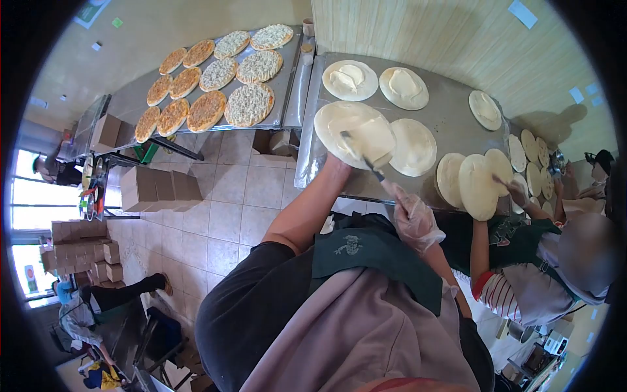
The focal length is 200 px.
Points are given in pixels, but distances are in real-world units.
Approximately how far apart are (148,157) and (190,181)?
73.9cm

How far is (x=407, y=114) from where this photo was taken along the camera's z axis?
61.6 cm

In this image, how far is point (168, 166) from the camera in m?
1.428

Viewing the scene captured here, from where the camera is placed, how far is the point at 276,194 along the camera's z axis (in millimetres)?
1366

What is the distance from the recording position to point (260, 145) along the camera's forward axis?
1206 millimetres

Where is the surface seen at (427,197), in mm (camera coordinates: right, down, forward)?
(378, -30, 620)

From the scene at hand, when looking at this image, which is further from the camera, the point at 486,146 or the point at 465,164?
the point at 486,146

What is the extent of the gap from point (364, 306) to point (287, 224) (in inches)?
9.08

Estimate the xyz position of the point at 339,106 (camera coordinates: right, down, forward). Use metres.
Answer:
(0.051, -0.235, 0.432)

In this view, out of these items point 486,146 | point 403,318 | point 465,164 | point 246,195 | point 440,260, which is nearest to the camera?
point 403,318

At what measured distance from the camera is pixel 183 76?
0.671 m

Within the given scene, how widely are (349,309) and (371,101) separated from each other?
0.664m

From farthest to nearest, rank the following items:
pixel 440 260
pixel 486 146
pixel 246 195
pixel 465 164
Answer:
pixel 246 195
pixel 486 146
pixel 465 164
pixel 440 260

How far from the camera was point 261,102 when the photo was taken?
0.624 meters

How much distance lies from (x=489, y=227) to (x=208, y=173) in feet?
5.802

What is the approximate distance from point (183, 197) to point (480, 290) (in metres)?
1.667

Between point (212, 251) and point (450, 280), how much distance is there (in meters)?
1.563

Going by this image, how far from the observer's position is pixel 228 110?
63.4cm

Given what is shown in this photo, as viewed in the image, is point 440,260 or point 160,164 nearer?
point 440,260

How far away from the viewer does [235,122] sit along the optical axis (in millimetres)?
627

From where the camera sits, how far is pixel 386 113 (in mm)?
628

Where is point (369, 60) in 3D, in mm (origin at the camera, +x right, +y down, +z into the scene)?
(213, -597, 642)

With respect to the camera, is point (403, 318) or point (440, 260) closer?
point (403, 318)
